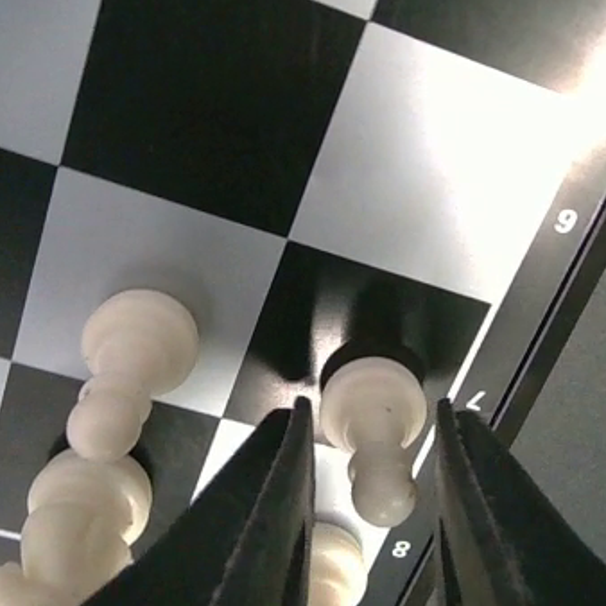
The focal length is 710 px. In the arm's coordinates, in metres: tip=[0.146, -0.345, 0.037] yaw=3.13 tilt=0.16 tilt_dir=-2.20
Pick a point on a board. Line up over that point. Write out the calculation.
Board: pixel (303, 52)
Going straight down, the gripper lands at: (376, 444)
Offset right in the picture ≈ -0.008 m
Offset up in the picture ≈ 0.051 m
Picture right, in the arm's axes = (cos(yaw), sin(yaw)) = (cos(3.13), sin(3.13)) = (-1.000, 0.012)
Picture up, in the arm's axes = (-sin(yaw), cos(yaw)) = (-0.012, -1.000)
Move = offset right × picture right + offset up × picture up = -0.008 × (-1.000, 0.012) + 0.051 × (-0.012, -1.000) = (0.007, -0.051) m
Goal = tip + move = (0.146, -0.345) + (0.007, -0.051) = (0.153, -0.396) m
Length of the move = √(0.007² + (-0.051)²) = 0.051 m
Already lined up (within 0.02 m)? 0.051 ≥ 0.02, so no
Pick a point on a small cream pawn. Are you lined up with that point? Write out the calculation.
Small cream pawn: pixel (140, 339)
Going straight down, the gripper lands at: (376, 444)
Offset right in the picture ≈ -0.031 m
Offset up in the picture ≈ 0.015 m
Picture right, in the arm's axes = (cos(yaw), sin(yaw)) = (cos(3.13), sin(3.13)) = (-1.000, 0.012)
Picture up, in the arm's axes = (-sin(yaw), cos(yaw)) = (-0.012, -1.000)
Move = offset right × picture right + offset up × picture up = -0.031 × (-1.000, 0.012) + 0.015 × (-0.012, -1.000) = (0.031, -0.015) m
Goal = tip + move = (0.146, -0.345) + (0.031, -0.015) = (0.177, -0.360) m
Length of the move = √(0.031² + (-0.015)²) = 0.034 m
Lined up (within 0.02 m)? 0.034 ≥ 0.02, so no
